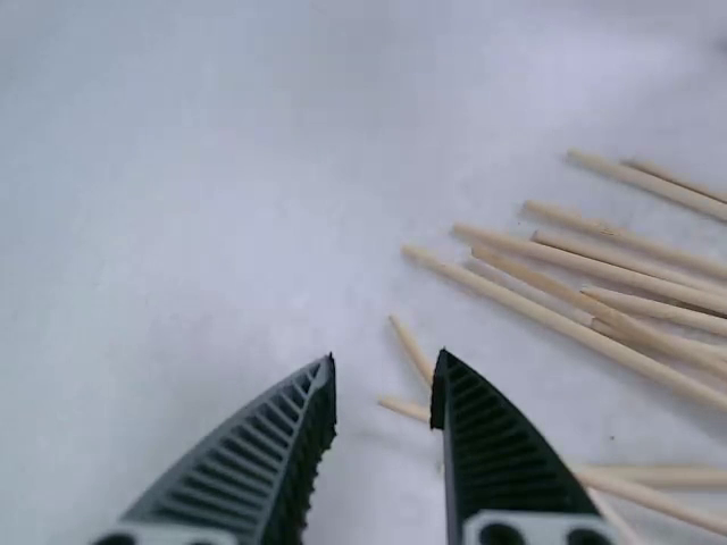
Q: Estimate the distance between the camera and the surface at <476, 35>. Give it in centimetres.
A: Approximately 24.5 cm.
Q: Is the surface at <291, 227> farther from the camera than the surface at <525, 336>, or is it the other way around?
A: The surface at <291, 227>.
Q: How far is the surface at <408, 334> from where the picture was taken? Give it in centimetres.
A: Approximately 18.3 cm.
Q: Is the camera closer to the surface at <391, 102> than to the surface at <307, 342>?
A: No.
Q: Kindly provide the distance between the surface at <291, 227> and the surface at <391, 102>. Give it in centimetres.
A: Approximately 7.6 cm.
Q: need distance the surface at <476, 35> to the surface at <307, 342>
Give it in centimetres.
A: Approximately 16.5 cm.
